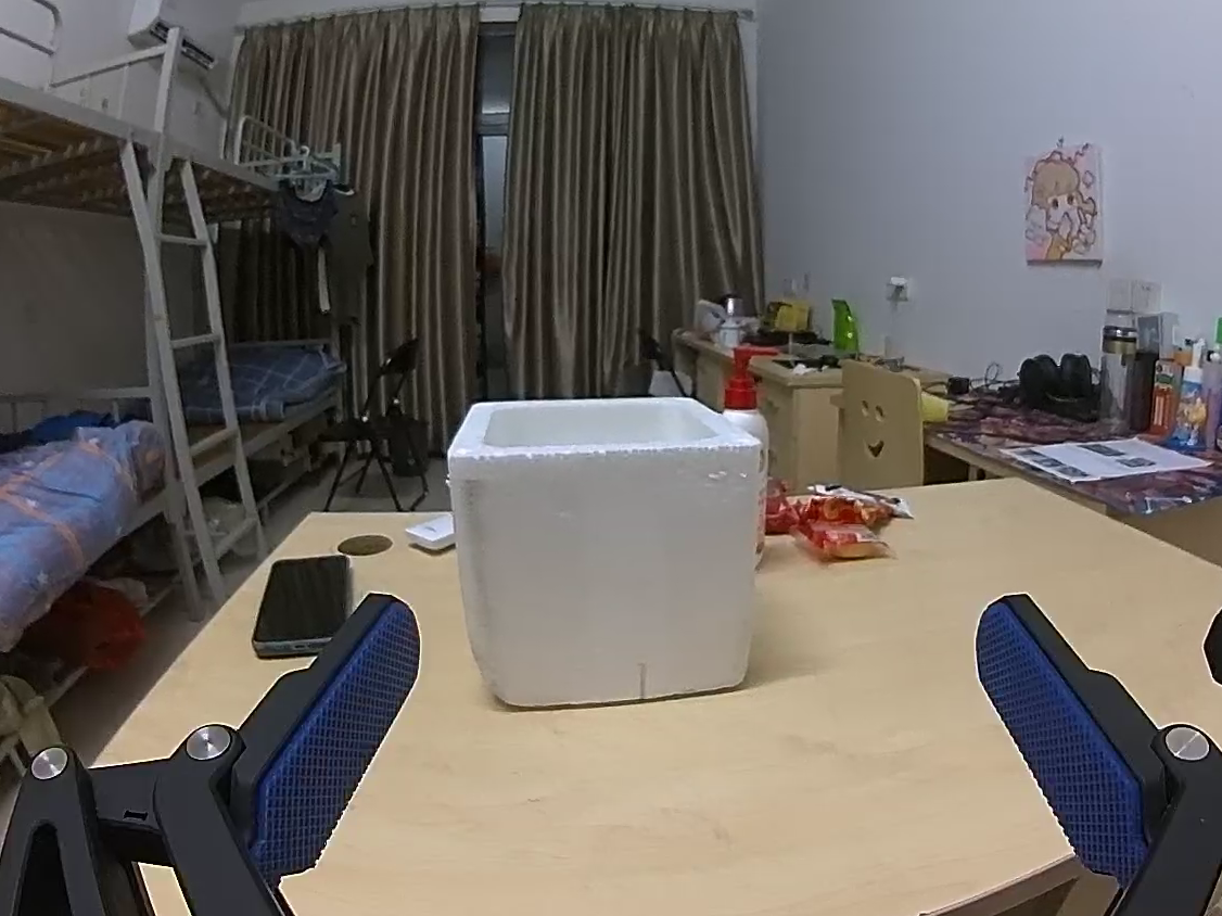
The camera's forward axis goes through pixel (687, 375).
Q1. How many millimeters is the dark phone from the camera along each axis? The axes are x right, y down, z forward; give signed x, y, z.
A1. (-304, 154, 438)

